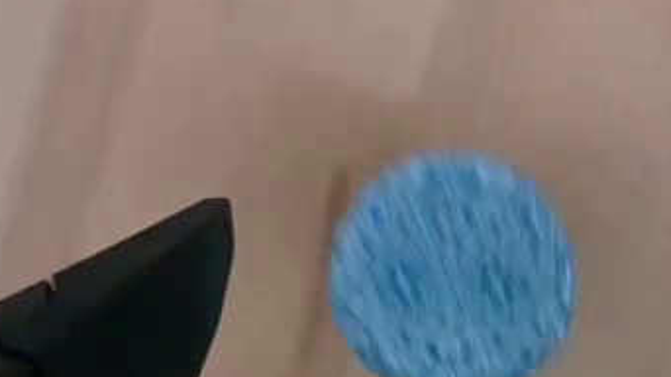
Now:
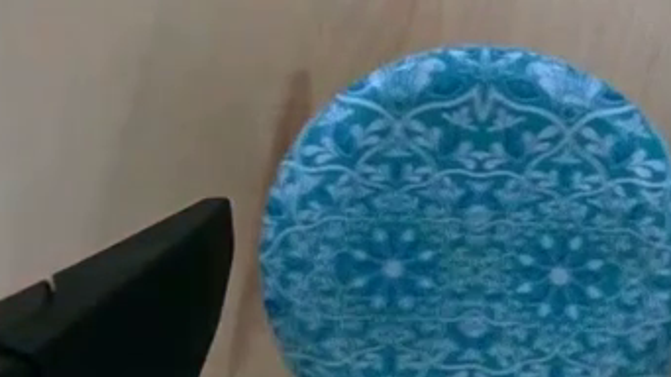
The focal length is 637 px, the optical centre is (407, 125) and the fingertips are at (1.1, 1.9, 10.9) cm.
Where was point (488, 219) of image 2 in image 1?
[456, 256]
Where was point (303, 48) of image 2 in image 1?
[342, 151]
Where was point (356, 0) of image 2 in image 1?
[375, 116]
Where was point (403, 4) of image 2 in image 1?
[404, 120]
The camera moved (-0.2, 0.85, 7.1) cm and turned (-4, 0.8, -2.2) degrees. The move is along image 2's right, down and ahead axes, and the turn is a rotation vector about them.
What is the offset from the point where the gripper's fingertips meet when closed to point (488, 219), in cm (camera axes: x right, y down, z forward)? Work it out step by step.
Same point in image 1: (456, 256)
Lens distortion: small
Without the rotation = (456, 256) rotated by (4, -0.8, 2.2) degrees = (442, 212)
Disparity in x = 442 - 488 = -46 px
Pixels from centre = 442 - 407 = 35 px
Depth = (focal length · move right - pixels from centre · move ahead) / disparity = (637 · (-0.2) - 35 · 7.1) / (-46) = (-127.4 - 248.5) / (-46) = -375.9 / (-46) = 8.2 cm
Right of the camera = (x - centre x) · depth / focal length = (488 - 407) · 8.2 / 637 = 1.0 cm
Down from the camera = (y - centre y) · depth / focal length = (219 - 125) · 8.2 / 637 = 1.2 cm
Offset = (right, down, depth) - fingertips = (1.0, 1.2, 8.2) - (1.1, 1.9, 10.9) = (-0.1, -0.7, -2.7) cm
Would closing now pinch that exact spot? maybe
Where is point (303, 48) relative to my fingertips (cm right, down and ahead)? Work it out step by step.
Same point in image 1: (342, 151)
Lens distortion: small
Without the rotation = (342, 151) rotated by (4, -0.8, 2.2) degrees = (333, 104)
Disparity in y = 104 - 48 = 56 px
Pixels from centre = 104 - 125 = -21 px
Depth = (focal length · move down - pixels from centre · move ahead) / disparity = (637 · 0.85 - (-21) · 7.1) / 56 = (541.45 - (-149.1)) / 56 = 690.55 / 56 = 12.3 cm
Right of the camera = (x - centre x) · depth / focal length = (303 - 407) · 12.3 / 637 = -2.0 cm
Down from the camera = (y - centre y) · depth / focal length = (48 - 125) · 12.3 / 637 = -1.5 cm
Offset = (right, down, depth) - fingertips = (-2.0, -1.5, 12.3) - (1.1, 1.9, 10.9) = (-3.1, -3.4, 1.4) cm
Would closing now pinch that exact spot? no
